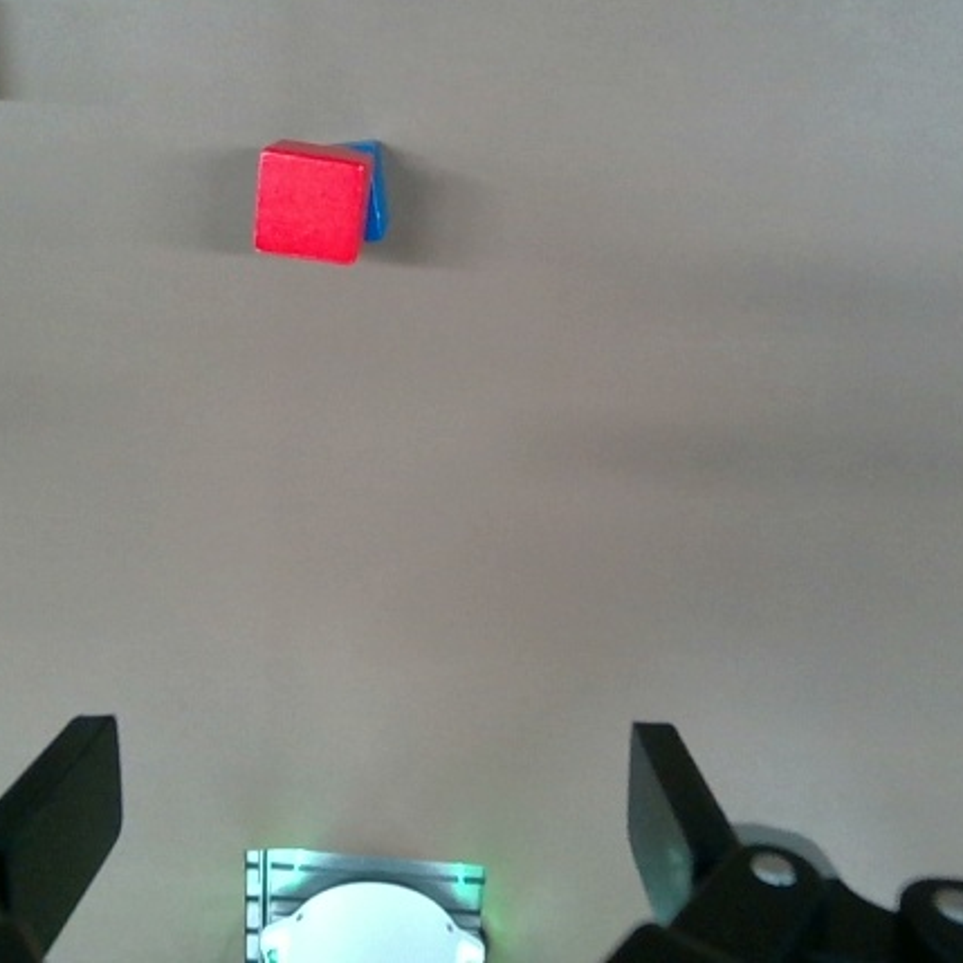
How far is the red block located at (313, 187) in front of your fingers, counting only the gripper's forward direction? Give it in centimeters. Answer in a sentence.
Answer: The axial distance from the jaws to the red block located at (313, 187) is 26.6 centimeters.
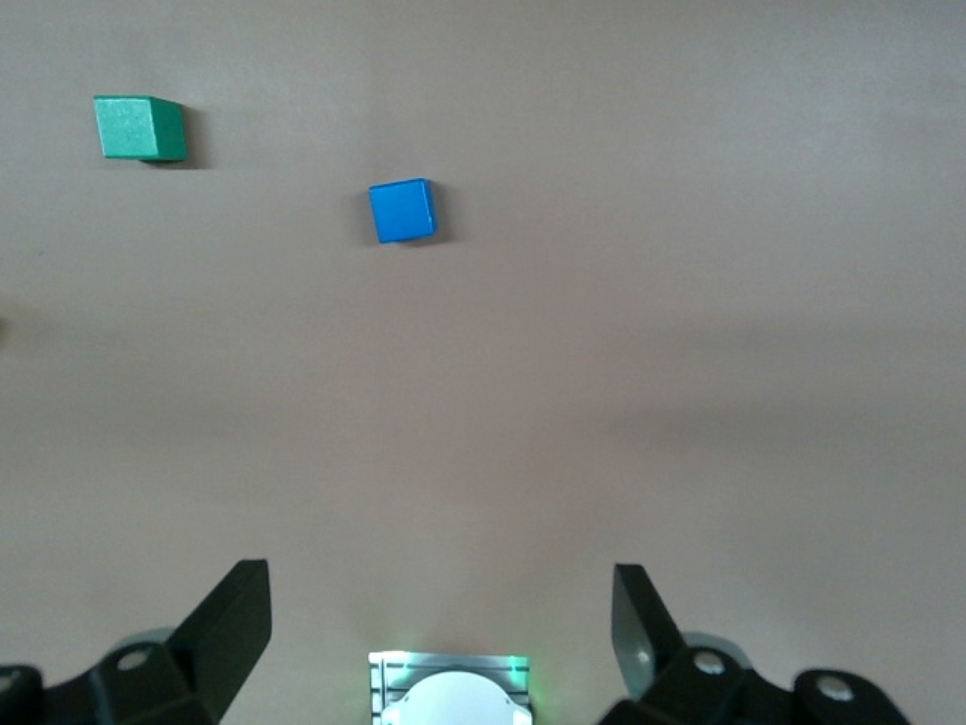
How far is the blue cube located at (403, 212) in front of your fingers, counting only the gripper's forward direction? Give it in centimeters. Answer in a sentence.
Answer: The axial distance from the jaws to the blue cube located at (403, 212) is 37.5 centimeters.
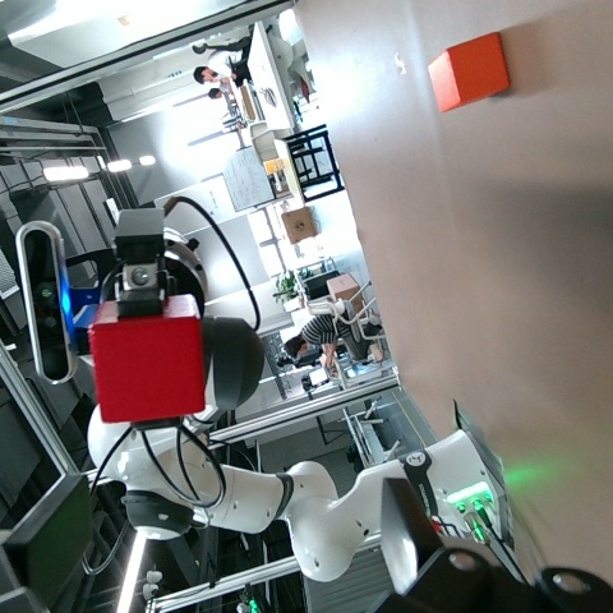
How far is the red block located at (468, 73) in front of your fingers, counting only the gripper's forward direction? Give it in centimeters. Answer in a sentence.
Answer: The axial distance from the jaws to the red block located at (468, 73) is 30.6 centimeters.
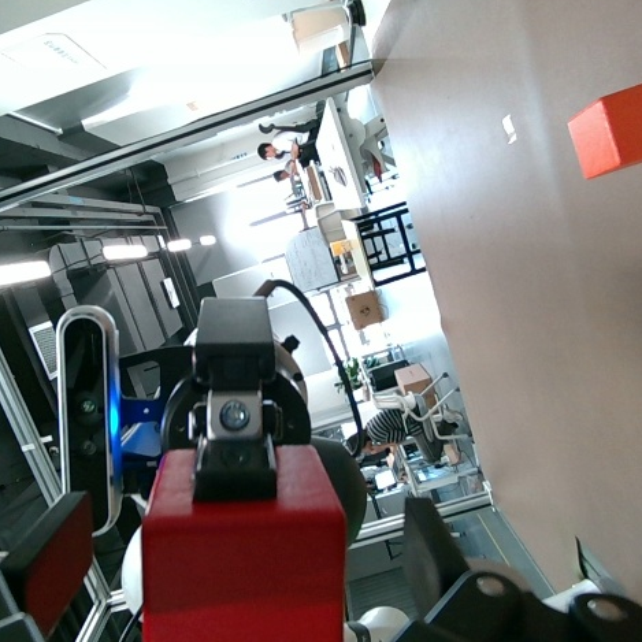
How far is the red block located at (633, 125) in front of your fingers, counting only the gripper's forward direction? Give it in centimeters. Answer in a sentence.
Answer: The axial distance from the jaws to the red block located at (633, 125) is 21.3 centimeters.
